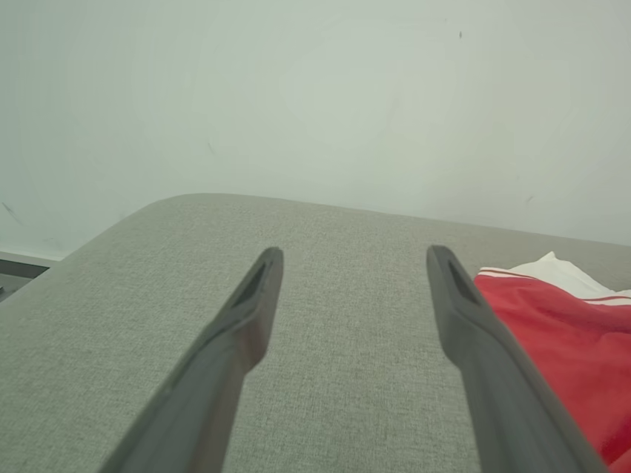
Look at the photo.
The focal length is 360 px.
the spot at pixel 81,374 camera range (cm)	24.4
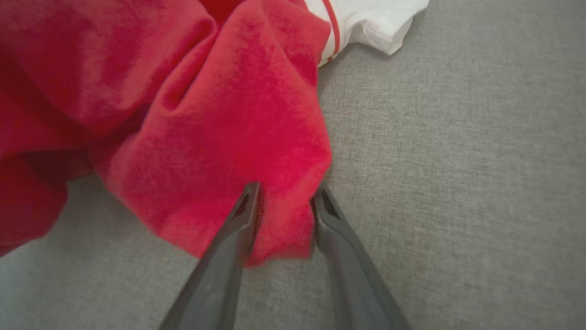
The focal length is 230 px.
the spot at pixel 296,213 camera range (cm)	9.5
